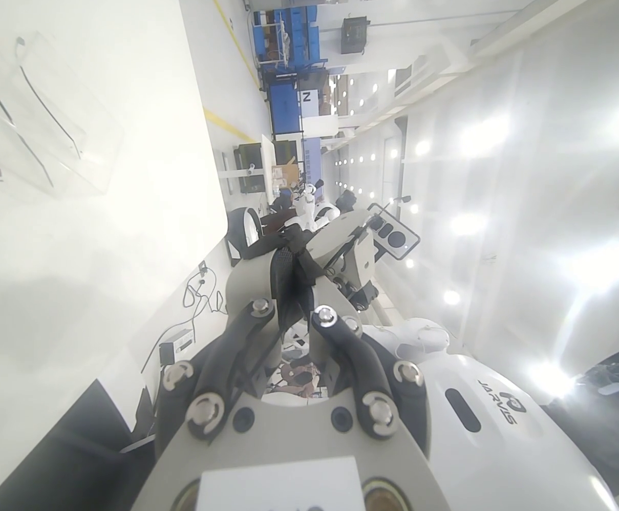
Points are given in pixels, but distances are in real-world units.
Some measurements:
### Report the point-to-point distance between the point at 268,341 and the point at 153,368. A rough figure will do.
Roughly 1.5 m.

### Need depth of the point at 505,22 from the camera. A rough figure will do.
It's about 3.6 m away.

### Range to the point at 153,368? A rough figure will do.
Its depth is about 1.2 m.

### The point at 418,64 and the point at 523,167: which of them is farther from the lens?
The point at 418,64 sits farther back.

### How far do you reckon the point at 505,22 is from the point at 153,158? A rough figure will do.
approx 5.6 m

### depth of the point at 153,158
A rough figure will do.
The depth is 0.4 m.

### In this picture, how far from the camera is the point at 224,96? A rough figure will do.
Estimated at 2.9 m.

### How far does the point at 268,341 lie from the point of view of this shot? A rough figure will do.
That's 0.1 m.

